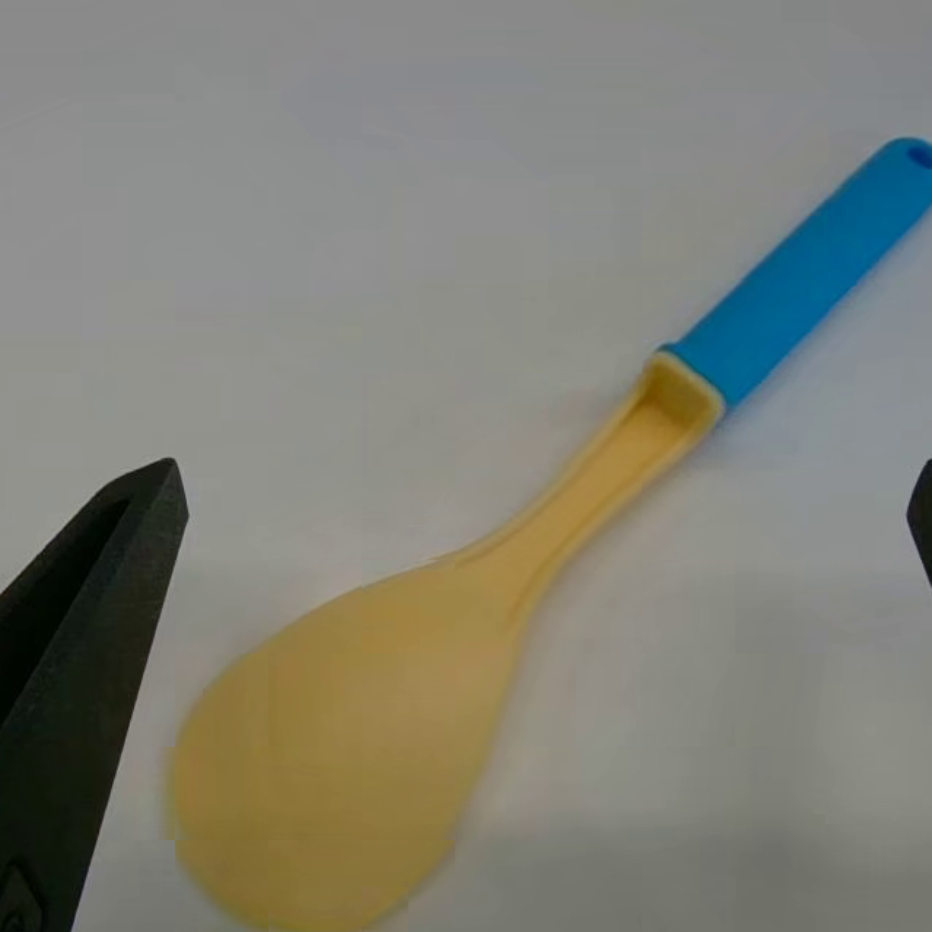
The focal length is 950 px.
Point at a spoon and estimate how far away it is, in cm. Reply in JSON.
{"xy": [455, 641], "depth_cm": 18.2}
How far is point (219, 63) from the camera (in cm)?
24.2
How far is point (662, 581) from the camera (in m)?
0.190
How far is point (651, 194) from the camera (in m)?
0.225
